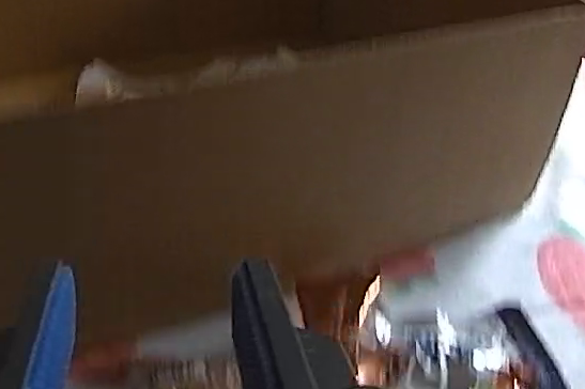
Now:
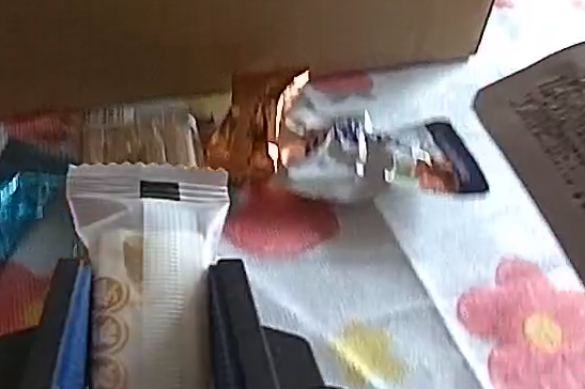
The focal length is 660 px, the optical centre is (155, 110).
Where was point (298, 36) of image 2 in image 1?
[359, 228]
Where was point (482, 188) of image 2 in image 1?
out of view
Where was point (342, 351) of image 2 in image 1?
out of view
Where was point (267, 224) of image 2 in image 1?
out of view
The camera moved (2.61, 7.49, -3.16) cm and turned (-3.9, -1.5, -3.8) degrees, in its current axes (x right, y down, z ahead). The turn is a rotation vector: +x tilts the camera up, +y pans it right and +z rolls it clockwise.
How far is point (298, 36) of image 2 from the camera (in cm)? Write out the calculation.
Same point in image 1: (359, 228)
Lens distortion: too large to triangulate
Depth by eye ≈ 30.4 cm
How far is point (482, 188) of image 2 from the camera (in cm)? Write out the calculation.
Same point in image 1: out of view, so can't triangulate
Depth by eye ≈ 23.5 cm
